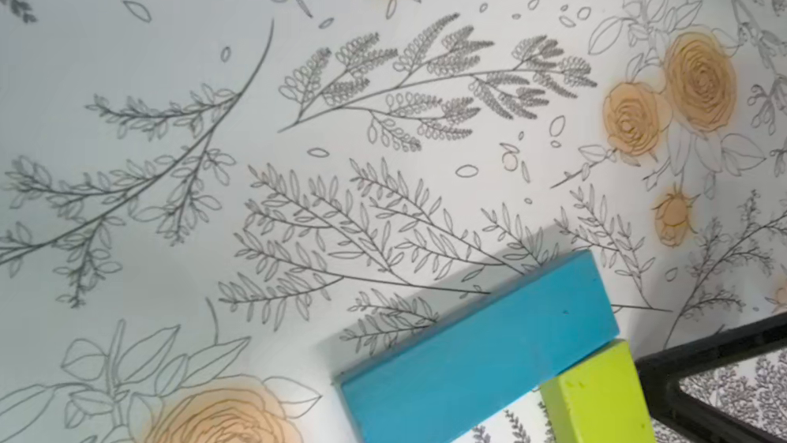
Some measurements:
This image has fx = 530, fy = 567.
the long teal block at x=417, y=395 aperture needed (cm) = 3.0
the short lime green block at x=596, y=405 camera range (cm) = 17.1
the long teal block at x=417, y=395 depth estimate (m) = 0.149
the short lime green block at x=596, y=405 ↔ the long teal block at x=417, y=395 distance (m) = 0.061
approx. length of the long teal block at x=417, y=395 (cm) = 8.8
